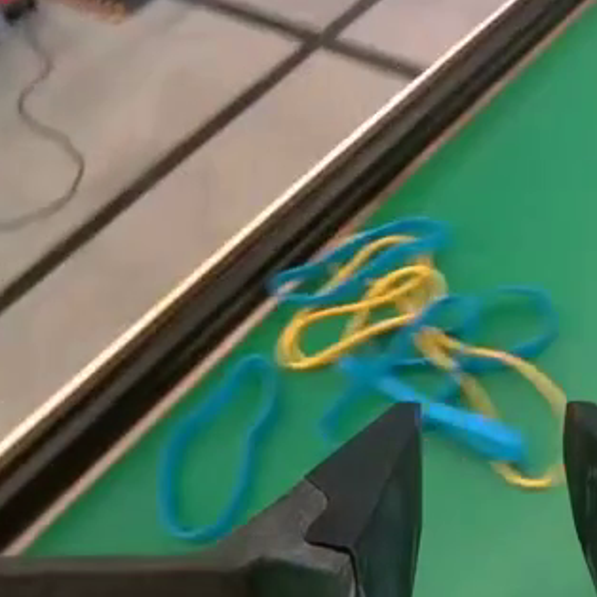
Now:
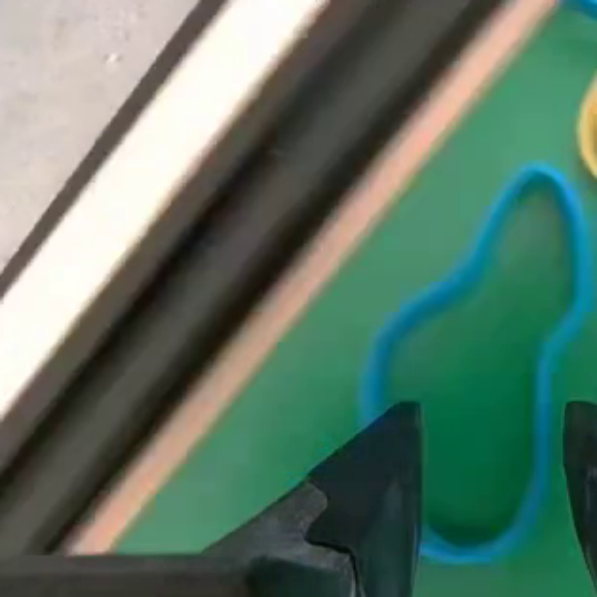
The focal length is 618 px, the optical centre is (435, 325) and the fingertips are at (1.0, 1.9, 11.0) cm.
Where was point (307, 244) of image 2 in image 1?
[144, 416]
